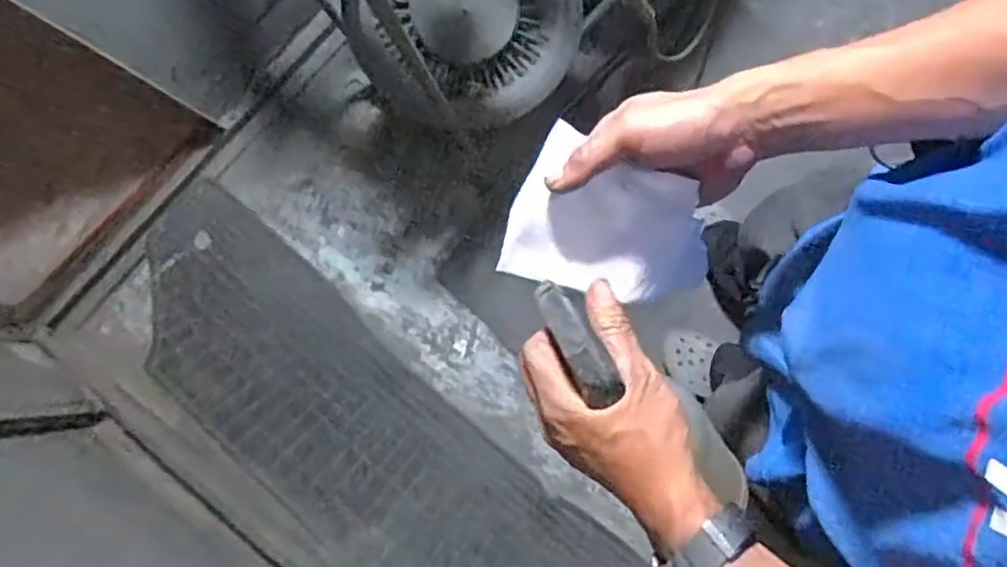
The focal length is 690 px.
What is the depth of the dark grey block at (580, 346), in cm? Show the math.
Opposite edges: (546, 283), (610, 406)
Real size ≈ 8.7 cm
Size in the image = √((610 − 546)² + (406 − 283)²) = 139 px
Depth = focal length × real size ÷ size in the image = 690 × 8.7 ÷ 139 = 43.2 cm
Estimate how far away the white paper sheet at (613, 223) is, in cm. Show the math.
Opposite edges: (509, 210), (705, 259)
Real size ≈ 14.2 cm
Size in the image = √((705 − 509)² + (259 − 210)²) = 202 px
Depth = focal length × real size ÷ size in the image = 690 × 14.2 ÷ 202 = 48.5 cm
